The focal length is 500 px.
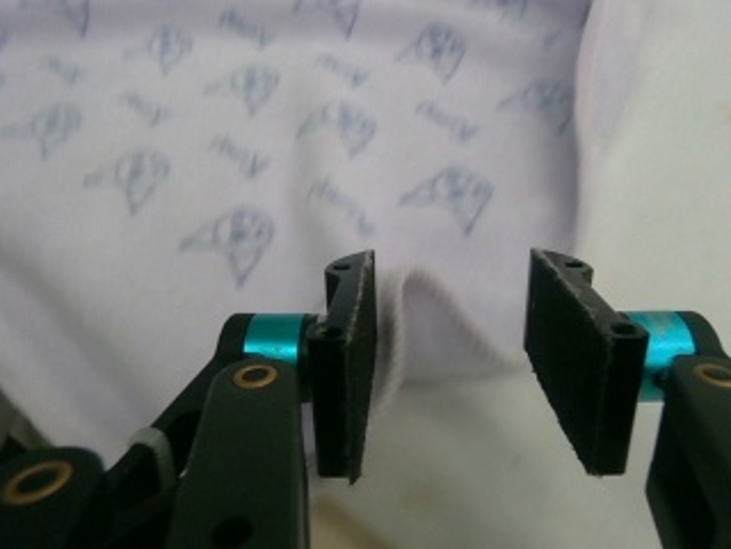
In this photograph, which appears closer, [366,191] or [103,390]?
[103,390]

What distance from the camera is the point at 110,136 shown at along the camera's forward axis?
201 millimetres

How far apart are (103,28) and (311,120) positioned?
0.14 m

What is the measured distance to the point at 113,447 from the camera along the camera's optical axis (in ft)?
0.38

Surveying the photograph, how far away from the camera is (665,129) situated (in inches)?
7.04

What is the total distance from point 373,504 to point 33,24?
0.28 m

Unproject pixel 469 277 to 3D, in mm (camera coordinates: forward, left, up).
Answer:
(141, -30, -1)

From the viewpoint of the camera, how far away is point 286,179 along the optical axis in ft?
0.58

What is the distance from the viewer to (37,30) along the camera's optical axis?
0.826 feet

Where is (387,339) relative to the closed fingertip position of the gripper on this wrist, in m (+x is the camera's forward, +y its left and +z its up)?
(0.019, 0.011, -0.011)

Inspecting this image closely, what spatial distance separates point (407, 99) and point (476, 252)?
0.272ft

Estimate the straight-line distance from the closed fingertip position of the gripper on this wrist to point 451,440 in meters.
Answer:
0.04

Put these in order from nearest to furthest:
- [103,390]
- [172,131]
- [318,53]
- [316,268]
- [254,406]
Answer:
1. [254,406]
2. [103,390]
3. [316,268]
4. [172,131]
5. [318,53]

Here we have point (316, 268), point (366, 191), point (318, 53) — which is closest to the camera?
point (316, 268)

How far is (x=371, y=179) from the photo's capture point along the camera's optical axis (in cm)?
17.3

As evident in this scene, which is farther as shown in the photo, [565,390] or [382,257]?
[382,257]

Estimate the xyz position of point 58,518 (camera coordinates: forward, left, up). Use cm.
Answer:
(5.1, 3.0, -2.4)

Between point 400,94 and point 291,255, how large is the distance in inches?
3.50

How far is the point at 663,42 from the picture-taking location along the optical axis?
207 millimetres

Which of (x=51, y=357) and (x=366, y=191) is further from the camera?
(x=366, y=191)

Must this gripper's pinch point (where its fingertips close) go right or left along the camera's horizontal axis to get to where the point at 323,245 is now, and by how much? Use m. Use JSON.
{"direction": "left", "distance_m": 0.030}

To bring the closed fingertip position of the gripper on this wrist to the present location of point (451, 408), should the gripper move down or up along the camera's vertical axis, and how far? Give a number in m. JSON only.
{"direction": "down", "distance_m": 0.029}

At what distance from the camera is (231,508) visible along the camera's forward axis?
50 millimetres

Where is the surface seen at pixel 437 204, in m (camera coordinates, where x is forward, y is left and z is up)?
(0.165, -0.024, 0.023)

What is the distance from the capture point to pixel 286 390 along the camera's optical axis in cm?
6.8

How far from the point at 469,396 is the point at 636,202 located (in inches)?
3.57
